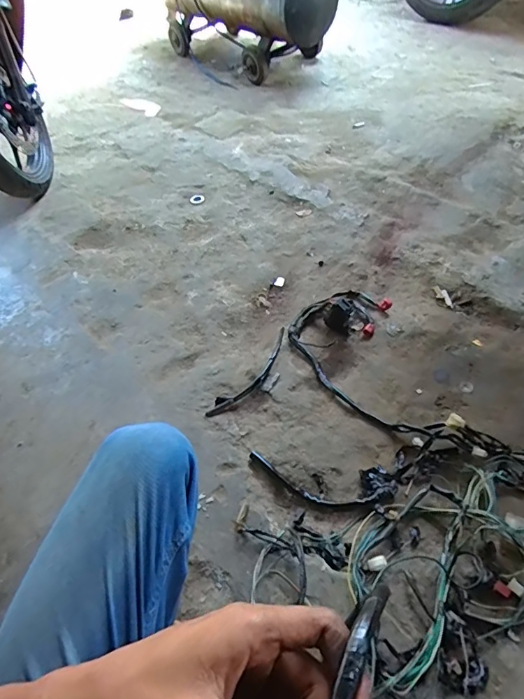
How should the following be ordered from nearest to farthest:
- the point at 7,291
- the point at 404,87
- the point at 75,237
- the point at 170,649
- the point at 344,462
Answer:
the point at 170,649 → the point at 344,462 → the point at 7,291 → the point at 75,237 → the point at 404,87

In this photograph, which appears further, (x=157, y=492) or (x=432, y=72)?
(x=432, y=72)

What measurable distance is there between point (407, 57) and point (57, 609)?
7.656 feet

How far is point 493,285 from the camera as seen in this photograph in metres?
1.09

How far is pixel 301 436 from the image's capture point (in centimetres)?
89.3

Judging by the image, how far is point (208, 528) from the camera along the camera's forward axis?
777 millimetres

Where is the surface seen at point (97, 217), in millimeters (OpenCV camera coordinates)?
(-511, -411, 1425)

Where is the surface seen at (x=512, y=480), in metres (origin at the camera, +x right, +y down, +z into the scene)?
(0.437, 0.228, 0.800)

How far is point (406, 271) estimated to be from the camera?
117.7 centimetres

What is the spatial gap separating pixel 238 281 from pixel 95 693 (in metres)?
1.04

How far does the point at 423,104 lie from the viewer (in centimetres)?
174.5

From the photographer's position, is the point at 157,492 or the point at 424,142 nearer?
the point at 157,492

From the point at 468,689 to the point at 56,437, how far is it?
798 mm

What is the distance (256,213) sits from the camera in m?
1.38

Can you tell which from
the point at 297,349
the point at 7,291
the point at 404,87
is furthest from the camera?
the point at 404,87

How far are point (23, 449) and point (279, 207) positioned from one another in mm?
947

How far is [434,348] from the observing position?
3.311 ft

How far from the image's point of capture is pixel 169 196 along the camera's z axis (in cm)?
147.4

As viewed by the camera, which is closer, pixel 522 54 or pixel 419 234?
pixel 419 234

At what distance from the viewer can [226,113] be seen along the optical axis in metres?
1.84

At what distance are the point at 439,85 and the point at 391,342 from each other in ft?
4.44

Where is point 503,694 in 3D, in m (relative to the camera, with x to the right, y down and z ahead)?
(0.319, 0.456, 0.607)

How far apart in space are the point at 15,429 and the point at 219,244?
2.280ft
